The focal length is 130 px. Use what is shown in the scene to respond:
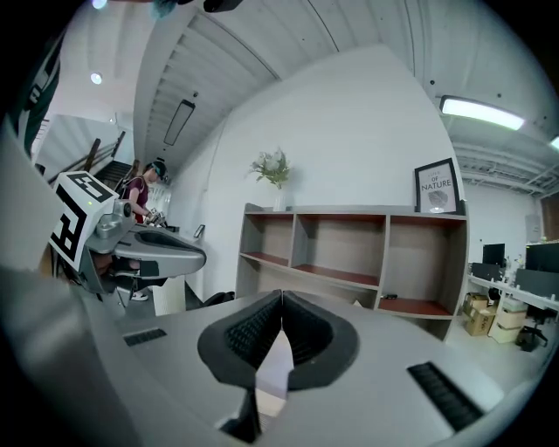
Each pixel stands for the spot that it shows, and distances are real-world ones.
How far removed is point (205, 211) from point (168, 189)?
3.65 meters

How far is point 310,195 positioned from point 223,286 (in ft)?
3.15

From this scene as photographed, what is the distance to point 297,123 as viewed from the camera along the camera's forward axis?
77.0cm

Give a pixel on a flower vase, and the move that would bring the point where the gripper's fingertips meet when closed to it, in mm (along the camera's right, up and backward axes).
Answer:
(274, 172), offset (-31, 317, -529)

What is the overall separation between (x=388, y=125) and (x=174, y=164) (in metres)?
4.64

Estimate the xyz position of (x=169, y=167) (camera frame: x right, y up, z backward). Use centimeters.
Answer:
(-343.4, 176.7, -312.5)

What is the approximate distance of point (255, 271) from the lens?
0.75 m

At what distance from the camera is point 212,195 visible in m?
1.30

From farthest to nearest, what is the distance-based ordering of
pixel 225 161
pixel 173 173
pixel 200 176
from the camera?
1. pixel 173 173
2. pixel 200 176
3. pixel 225 161

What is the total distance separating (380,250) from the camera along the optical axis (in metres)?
0.43

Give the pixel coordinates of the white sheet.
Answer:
(274,371)

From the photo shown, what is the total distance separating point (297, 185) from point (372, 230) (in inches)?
17.11

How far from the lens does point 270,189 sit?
81.1cm

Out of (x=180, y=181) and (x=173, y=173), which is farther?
(x=173, y=173)

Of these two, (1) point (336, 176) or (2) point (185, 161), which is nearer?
(1) point (336, 176)

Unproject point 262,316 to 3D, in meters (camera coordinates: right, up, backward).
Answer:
(-0.013, -0.060, -0.076)

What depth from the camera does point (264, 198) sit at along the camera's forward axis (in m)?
0.83

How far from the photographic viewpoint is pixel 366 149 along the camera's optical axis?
50.8 centimetres

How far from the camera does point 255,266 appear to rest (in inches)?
29.79
